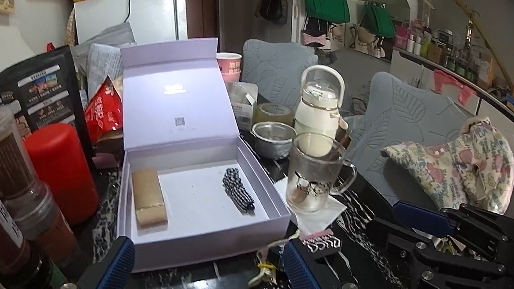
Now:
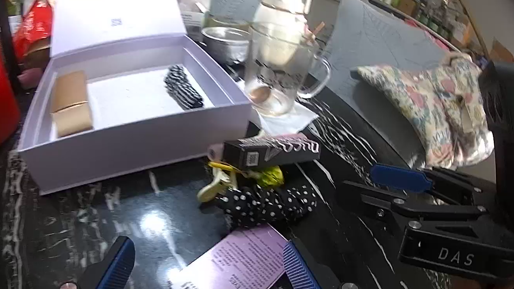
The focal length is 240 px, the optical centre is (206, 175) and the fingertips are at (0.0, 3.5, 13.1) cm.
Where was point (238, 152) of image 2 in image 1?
[277, 257]
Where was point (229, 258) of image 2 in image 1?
out of view
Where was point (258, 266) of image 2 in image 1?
out of view
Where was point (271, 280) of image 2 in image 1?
out of view
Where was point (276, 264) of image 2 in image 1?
out of view
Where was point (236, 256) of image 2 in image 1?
out of view
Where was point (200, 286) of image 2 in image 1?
out of view
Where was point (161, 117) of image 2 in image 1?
[222, 230]
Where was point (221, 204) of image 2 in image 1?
out of view
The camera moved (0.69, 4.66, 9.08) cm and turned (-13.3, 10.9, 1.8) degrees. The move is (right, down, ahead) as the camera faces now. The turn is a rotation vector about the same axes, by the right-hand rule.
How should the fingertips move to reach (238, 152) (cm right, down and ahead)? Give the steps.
Same point in image 1: (277, 257)
Lens distortion: too large to triangulate
Estimated depth ≈ 18.3 cm
Right of the camera = (x - centre x) × depth / focal length = (238 - 206) × 18.3 / 240 = 2.4 cm
Down from the camera = (y - centre y) × depth / focal length = (152 - 175) × 18.3 / 240 = -1.8 cm
From the fingertips = (right, down, depth) - fingertips = (2.4, -1.8, 18.3) - (0.0, 3.5, 13.1) = (2.4, -5.3, 5.2) cm
If I closed now, would that point be between the fingertips? no
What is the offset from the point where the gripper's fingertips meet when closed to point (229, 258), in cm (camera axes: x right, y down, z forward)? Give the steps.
Same point in image 1: out of view, so can't triangulate
Estimated depth ≈ 16.2 cm
Right of the camera ≈ 1.7 cm
Down from the camera ≈ 5.9 cm
From the fingertips = (right, down, depth) - fingertips = (1.7, 5.9, 16.2) - (0.0, 3.5, 13.1) = (1.7, 2.4, 3.1) cm
If I closed now, would that point be between the fingertips? no
